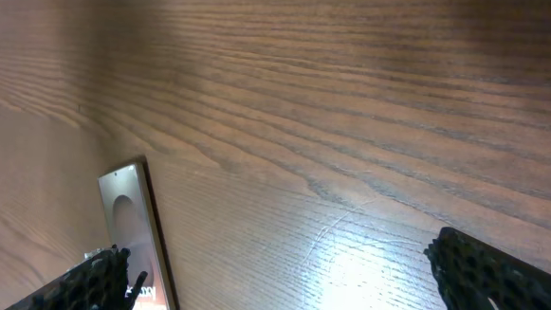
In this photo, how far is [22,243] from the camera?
0.468 metres

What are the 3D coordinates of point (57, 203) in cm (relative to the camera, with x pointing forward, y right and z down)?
(40.8, -29.6, 6.6)

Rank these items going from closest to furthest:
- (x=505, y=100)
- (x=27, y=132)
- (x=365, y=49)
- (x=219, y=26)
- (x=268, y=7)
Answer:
(x=505, y=100) < (x=365, y=49) < (x=268, y=7) < (x=219, y=26) < (x=27, y=132)

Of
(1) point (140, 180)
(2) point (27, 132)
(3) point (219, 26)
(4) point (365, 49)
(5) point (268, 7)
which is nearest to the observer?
(4) point (365, 49)

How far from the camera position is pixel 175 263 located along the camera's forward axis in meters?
0.300

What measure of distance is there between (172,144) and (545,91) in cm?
27.3

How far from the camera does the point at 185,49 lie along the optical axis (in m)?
0.277

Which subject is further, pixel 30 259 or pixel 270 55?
pixel 30 259

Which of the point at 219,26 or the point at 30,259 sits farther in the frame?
the point at 30,259

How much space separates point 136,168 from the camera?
0.996ft

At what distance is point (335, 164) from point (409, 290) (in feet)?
0.303

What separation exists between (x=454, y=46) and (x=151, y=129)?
0.264 m

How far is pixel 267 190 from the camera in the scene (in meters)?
0.243

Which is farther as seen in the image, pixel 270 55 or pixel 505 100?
pixel 270 55

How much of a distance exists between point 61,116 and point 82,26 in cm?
11.9

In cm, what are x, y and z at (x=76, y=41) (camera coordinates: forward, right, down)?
(36.2, -24.0, -13.8)

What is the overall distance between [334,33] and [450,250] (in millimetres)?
166

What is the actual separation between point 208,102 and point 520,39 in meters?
0.215

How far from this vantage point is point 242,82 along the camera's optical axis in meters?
0.249

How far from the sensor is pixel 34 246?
1.473 ft

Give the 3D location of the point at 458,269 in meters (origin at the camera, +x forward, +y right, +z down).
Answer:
(0.081, 0.048, 0.030)

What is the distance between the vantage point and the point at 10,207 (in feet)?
1.582

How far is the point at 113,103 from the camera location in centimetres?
33.4
